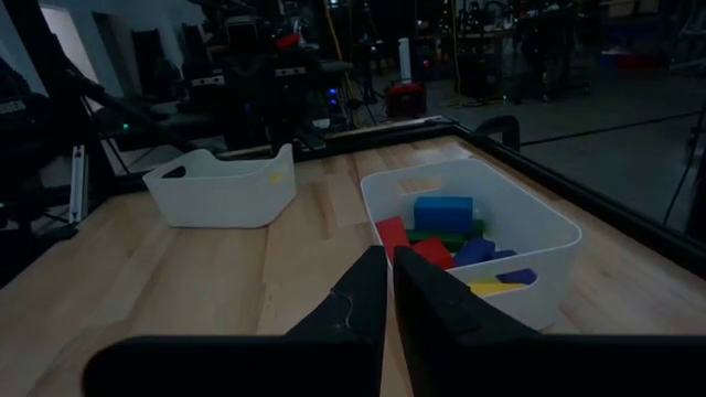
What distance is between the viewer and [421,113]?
4309 mm

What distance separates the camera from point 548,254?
0.24m

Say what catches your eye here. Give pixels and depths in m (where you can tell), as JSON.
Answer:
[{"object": "blue bar", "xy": [442, 212], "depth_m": 0.382}, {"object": "yellow bar", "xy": [484, 288]}]

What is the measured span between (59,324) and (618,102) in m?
4.72

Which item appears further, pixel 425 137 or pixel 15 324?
pixel 425 137

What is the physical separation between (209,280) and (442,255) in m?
0.26

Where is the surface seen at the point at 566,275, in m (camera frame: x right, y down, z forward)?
(0.148, 0.053, 0.251)

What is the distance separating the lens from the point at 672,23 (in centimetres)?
434.3

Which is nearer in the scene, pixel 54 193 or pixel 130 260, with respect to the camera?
pixel 130 260

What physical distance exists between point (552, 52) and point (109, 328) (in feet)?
16.14

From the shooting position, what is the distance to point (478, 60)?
454.8 centimetres

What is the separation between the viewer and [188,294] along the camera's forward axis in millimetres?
381

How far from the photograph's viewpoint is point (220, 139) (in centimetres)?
107.8

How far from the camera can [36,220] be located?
0.64 meters

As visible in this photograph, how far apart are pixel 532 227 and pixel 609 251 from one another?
0.363 ft

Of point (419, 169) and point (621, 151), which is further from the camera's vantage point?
point (621, 151)

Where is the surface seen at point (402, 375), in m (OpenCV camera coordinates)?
(0.033, 0.126, 0.256)

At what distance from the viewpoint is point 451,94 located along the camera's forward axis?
188.59 inches
